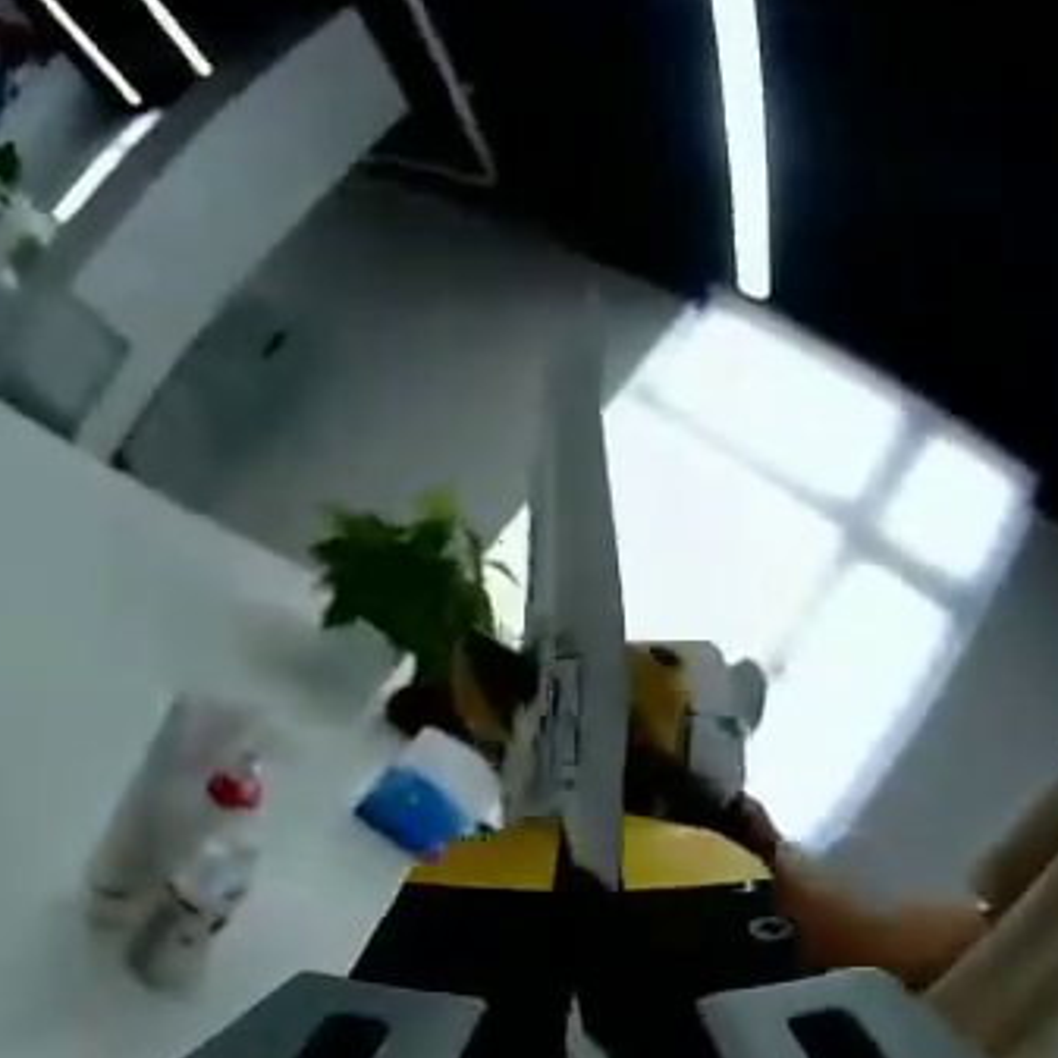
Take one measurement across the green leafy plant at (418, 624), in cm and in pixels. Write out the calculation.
Physical span ≈ 28.1 cm
Opposite edges: (401, 523), (429, 684)
Span in pixels = √((429 − 401)² + (684 − 523)²) = 163 px
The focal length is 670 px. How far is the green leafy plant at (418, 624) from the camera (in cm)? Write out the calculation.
Distance from the camera = focal length × physical span ÷ span in pixels = 670 × 28.1 ÷ 163 = 115.5 cm
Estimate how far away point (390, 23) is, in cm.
226.2
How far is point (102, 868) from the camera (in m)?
0.276
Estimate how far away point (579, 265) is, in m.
2.936
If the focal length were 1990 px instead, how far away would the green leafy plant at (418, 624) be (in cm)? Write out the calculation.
Distance from the camera = focal length × physical span ÷ span in pixels = 1990 × 28.1 ÷ 163 = 343.1 cm
